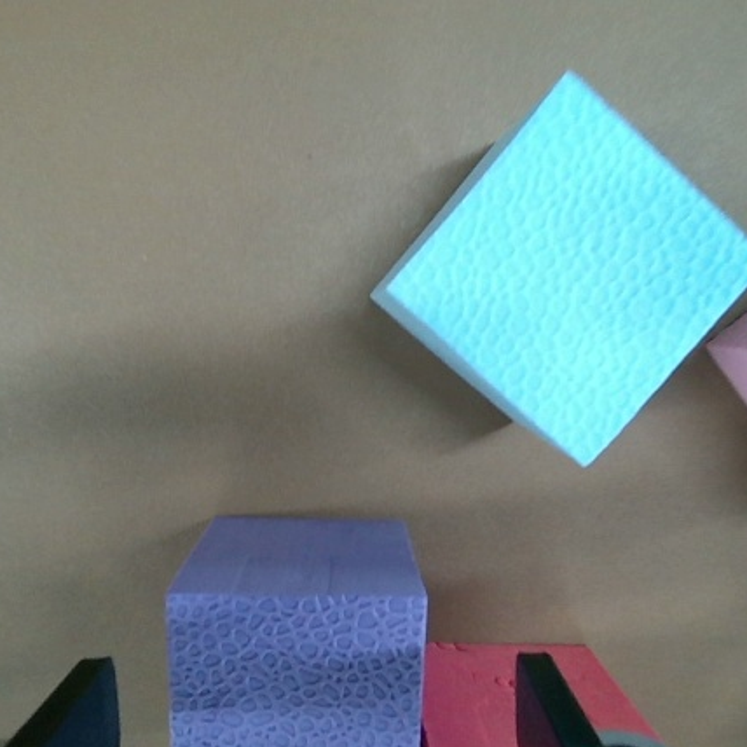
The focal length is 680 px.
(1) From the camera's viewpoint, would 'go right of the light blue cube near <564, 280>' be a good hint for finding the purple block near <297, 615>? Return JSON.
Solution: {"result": "no"}
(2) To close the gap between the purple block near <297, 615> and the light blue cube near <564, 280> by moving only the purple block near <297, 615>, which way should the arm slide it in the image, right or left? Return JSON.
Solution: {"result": "right"}
